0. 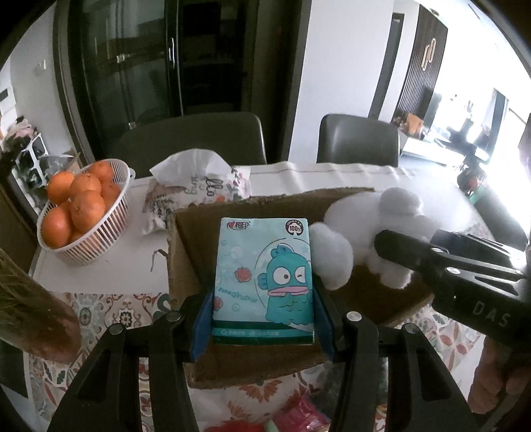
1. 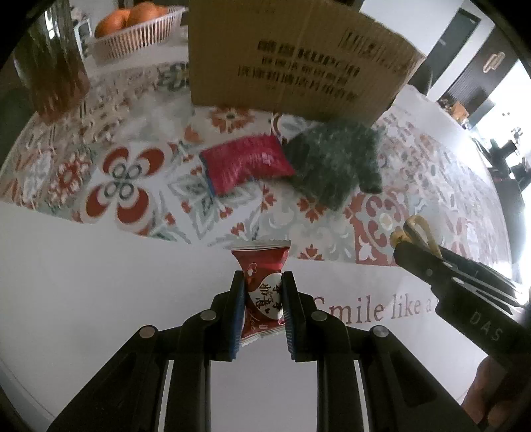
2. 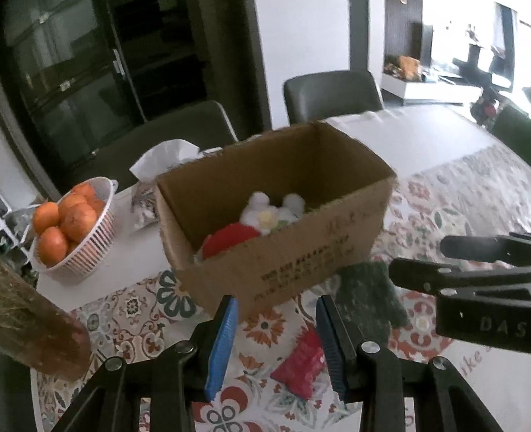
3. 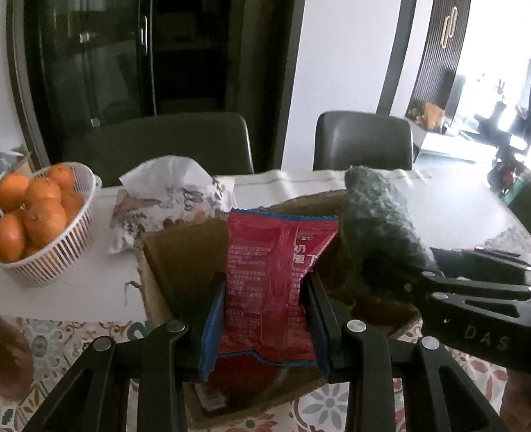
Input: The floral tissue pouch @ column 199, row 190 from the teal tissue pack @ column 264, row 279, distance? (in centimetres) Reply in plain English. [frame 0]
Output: About 26.4 cm apart.
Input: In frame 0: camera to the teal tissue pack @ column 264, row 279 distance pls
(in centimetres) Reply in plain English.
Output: 10.1 cm or so.
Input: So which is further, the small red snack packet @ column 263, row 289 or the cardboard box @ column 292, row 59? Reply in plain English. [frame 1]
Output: Farther: the cardboard box
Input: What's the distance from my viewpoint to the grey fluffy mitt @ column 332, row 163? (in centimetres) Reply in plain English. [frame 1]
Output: About 17.1 cm from the camera.
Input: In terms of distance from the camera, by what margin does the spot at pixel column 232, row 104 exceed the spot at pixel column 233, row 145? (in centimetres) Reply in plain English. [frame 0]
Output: Close to 81.1 cm.
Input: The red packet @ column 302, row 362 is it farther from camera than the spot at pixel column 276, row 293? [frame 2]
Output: no
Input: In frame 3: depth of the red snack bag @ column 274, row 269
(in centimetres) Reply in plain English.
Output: Maybe 11.3 cm.
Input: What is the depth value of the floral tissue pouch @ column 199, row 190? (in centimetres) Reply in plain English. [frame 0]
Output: 32.6 cm, roughly.
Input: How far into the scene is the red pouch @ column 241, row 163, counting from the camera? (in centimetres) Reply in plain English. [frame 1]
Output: The red pouch @ column 241, row 163 sits about 16.0 cm away.
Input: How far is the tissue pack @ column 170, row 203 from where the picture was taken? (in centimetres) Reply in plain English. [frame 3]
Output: The camera is 34.8 cm from the tissue pack @ column 170, row 203.
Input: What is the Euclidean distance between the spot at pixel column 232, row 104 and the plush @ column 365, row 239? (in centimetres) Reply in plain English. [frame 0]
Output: approx 146.9 cm
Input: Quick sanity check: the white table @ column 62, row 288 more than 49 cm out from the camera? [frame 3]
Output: no
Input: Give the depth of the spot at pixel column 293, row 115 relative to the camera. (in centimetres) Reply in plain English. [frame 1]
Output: 22.3 cm from the camera.
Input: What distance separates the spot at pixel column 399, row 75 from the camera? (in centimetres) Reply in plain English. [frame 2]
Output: Its depth is about 204.4 cm.
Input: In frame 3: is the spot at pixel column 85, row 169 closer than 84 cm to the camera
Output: yes
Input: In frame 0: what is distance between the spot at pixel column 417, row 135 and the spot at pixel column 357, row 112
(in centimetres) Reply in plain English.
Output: About 150.4 cm apart.
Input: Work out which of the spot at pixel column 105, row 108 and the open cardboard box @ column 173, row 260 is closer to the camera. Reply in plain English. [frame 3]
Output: Closer: the open cardboard box @ column 173, row 260
